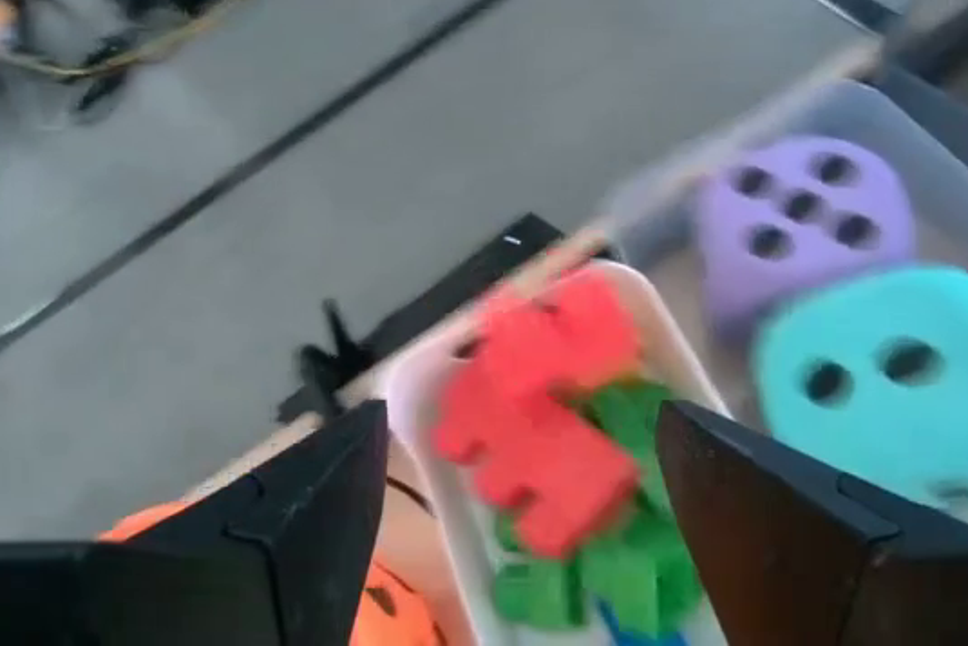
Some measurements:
finger-to-teal dotted die near <898, 395> gap ... 6.5 in
